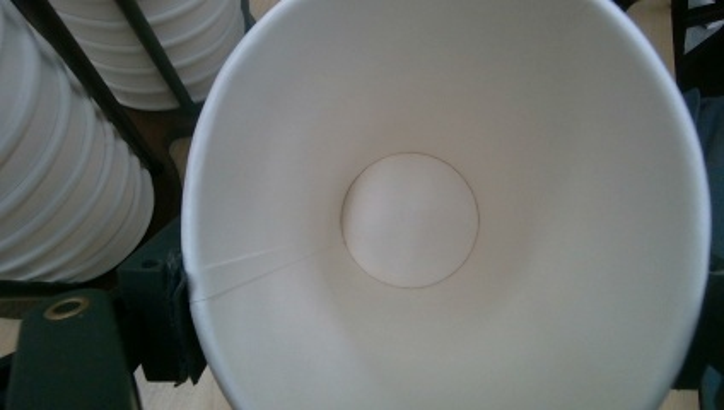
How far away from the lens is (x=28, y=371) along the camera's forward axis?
4.9 cm

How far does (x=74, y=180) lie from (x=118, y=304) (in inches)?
3.27

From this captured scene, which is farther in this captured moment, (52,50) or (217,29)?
(217,29)

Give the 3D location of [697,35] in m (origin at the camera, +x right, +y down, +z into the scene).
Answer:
(0.281, -0.142, 0.309)

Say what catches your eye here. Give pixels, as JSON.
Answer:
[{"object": "cup", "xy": [410, 221]}]

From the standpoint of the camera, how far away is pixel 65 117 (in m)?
0.114

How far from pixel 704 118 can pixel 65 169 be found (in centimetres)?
38.0

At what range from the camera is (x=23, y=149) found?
4.01 inches

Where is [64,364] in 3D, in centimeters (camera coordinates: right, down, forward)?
(-4.1, 2.2, 5.0)

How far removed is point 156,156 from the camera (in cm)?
18.1

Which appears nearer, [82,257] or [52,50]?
[52,50]

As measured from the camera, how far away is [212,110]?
68 millimetres

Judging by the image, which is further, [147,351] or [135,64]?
[135,64]

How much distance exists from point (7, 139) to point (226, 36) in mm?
111

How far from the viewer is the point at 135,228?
0.165 meters

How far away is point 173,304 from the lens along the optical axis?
0.215ft

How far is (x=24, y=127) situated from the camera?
100 millimetres
